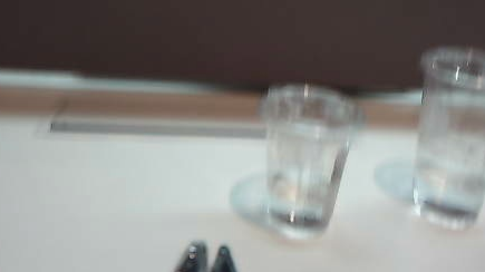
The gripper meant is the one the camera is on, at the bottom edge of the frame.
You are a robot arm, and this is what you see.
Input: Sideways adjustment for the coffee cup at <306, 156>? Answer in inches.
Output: Right 1.8 inches.
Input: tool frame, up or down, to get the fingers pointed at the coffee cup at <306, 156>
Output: Down.
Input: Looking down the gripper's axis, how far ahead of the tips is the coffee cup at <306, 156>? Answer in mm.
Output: 278 millimetres.
